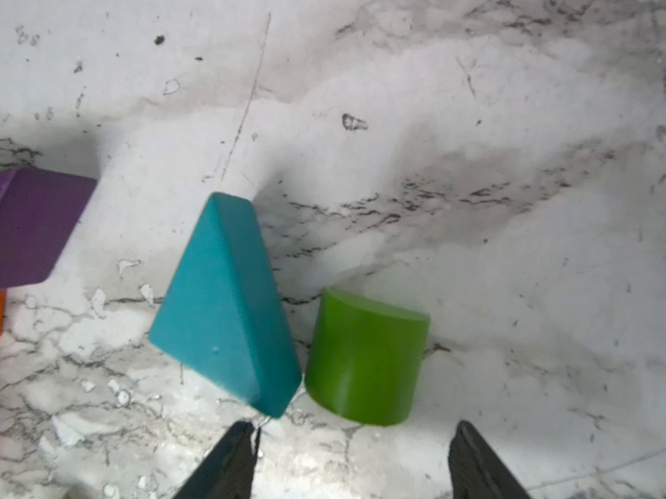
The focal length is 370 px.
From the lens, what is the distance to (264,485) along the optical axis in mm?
128

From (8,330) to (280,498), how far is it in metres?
0.114

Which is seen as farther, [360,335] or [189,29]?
[189,29]

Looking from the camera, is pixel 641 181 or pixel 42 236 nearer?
pixel 641 181

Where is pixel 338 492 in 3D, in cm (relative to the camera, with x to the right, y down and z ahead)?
(0.2, 7.5, 12.4)

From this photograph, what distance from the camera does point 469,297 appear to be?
0.114 meters

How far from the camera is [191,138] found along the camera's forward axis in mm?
128

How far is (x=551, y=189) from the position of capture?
10.9 cm

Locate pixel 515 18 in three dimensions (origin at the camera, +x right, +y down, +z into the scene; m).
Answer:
(0.057, -0.067, 0.109)

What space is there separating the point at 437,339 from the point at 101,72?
14.4cm

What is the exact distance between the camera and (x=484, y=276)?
113mm

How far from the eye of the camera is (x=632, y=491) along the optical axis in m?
0.108

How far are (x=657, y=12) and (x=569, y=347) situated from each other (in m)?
0.098

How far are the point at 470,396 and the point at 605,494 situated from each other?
4.9 cm

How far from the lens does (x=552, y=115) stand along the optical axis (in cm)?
10.8

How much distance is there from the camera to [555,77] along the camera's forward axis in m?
0.108

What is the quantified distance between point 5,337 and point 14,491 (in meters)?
0.054

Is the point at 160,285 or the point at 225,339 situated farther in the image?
the point at 160,285

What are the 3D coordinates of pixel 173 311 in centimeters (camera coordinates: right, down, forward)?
(-4.2, 1.5, 9.9)

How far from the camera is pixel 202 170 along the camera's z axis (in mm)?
128

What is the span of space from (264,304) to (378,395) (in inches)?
1.61
